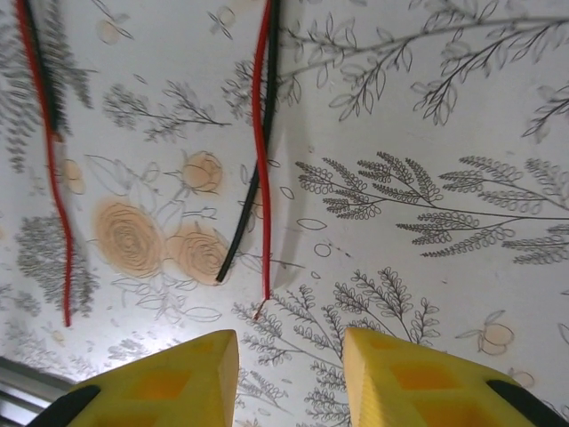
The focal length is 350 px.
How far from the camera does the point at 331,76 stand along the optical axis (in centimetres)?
11.3

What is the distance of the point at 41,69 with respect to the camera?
150 millimetres

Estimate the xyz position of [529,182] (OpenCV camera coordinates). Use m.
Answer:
(0.074, -0.009, 0.104)

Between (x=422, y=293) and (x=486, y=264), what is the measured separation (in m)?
0.024

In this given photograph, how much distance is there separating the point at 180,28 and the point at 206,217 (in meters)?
0.072

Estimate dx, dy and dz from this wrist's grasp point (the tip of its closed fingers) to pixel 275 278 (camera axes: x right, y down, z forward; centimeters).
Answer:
(-0.6, -0.8, 5.3)

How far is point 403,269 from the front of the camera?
12.6 centimetres

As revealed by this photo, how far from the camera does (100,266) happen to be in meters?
0.179

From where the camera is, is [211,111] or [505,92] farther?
[211,111]

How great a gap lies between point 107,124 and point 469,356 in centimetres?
17.3

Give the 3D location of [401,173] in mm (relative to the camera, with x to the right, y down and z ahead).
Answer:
(38, -13, 116)

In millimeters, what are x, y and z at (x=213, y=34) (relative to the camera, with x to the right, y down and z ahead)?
(-26, -63, 121)

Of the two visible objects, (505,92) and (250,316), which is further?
(250,316)

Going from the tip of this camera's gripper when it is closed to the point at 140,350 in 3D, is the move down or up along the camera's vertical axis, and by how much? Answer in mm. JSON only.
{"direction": "down", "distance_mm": 40}

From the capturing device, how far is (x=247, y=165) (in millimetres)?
133

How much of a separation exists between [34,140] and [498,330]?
0.216 meters

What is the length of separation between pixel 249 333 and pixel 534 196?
12.4 centimetres

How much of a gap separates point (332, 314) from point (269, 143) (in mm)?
73

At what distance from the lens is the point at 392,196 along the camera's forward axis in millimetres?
119

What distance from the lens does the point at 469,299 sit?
12.2 centimetres

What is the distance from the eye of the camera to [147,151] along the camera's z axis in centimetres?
14.6

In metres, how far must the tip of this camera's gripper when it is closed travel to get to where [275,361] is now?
0.075

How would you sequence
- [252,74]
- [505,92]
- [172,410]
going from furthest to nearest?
1. [252,74]
2. [505,92]
3. [172,410]

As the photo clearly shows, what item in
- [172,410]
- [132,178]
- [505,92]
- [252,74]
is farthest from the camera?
[132,178]

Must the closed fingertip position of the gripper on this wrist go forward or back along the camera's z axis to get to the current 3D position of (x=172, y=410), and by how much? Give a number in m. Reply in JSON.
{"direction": "back", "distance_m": 0.035}

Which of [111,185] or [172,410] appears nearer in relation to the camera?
[172,410]

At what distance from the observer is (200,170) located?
0.141 metres
